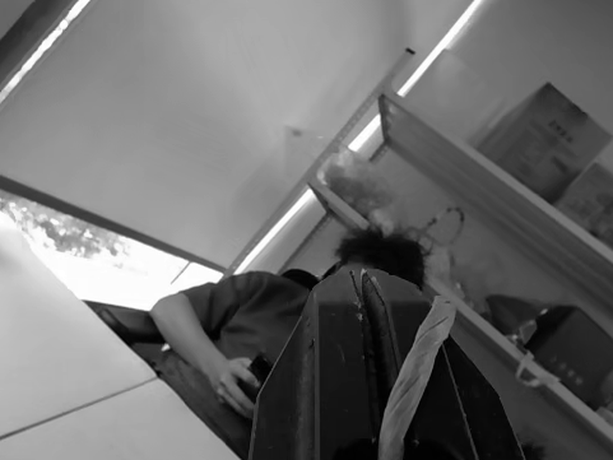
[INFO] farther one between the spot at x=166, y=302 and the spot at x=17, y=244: spot at x=166, y=302
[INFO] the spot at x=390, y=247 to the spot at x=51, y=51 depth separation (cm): 23.7
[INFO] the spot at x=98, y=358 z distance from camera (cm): 55.9
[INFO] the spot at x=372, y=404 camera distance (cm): 6.2
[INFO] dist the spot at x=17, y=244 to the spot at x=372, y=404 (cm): 70.3
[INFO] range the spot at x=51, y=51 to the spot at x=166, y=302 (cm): 53.7
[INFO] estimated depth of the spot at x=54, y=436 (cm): 39.8
